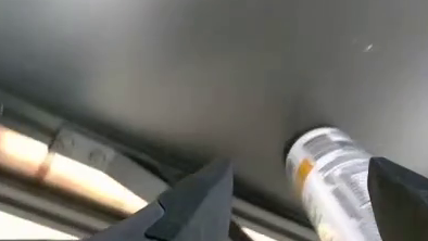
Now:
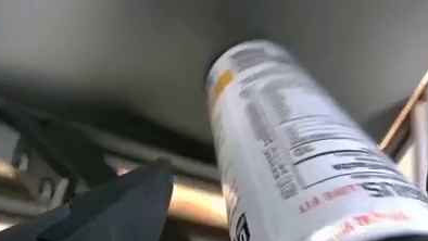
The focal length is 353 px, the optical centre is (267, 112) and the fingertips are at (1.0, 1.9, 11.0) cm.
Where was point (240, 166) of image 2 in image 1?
[343, 237]
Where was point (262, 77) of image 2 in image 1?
[337, 165]
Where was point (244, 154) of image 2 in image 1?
[343, 228]
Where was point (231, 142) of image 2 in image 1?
[329, 219]
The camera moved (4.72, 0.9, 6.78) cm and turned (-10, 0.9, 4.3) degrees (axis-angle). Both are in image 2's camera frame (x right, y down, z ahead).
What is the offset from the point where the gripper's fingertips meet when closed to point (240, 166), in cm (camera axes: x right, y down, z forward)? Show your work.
Match in image 1: (343, 237)
Lens distortion: small
Corrected for the turn = (343, 237) rotated by (10, -0.9, -4.3) degrees = (341, 165)
Shift in x = 341 - 240 = 101 px
Pixels from centre = 341 - 267 = 74 px
Depth = (focal length × move right - pixels from centre × move ahead) / shift = (353 × 4.72 - 74 × 6.78) / 101 = (1666.16 - 501.72) / 101 = 1164.44 / 101 = 11.5 cm
Right of the camera = (x - centre x) × depth / focal length = (240 - 267) × 11.5 / 353 = -0.9 cm
Down from the camera = (y - centre y) × depth / focal length = (166 - 112) × 11.5 / 353 = 1.8 cm
From the fingertips = (right, down, depth) - fingertips = (-0.9, 1.8, 11.5) - (1.0, 1.9, 11.0) = (-1.9, -0.1, 0.5) cm
Between the fingers? maybe
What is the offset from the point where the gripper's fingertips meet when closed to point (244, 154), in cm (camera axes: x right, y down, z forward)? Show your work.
Match in image 1: (343, 228)
Lens distortion: small
Corrected for the turn = (343, 228) rotated by (10, -0.9, -4.3) degrees = (340, 157)
Shift in x = 340 - 244 = 96 px
Pixels from centre = 340 - 267 = 73 px
Depth = (focal length × move right - pixels from centre × move ahead) / shift = (353 × 4.72 - 73 × 6.78) / 96 = (1666.16 - 494.94) / 96 = 1171.22 / 96 = 12.2 cm
Right of the camera = (x - centre x) × depth / focal length = (244 - 267) × 12.2 / 353 = -0.8 cm
Down from the camera = (y - centre y) × depth / focal length = (154 - 112) × 12.2 / 353 = 1.5 cm
From the fingertips = (right, down, depth) - fingertips = (-0.8, 1.5, 12.2) - (1.0, 1.9, 11.0) = (-1.8, -0.4, 1.2) cm
Between the fingers? maybe
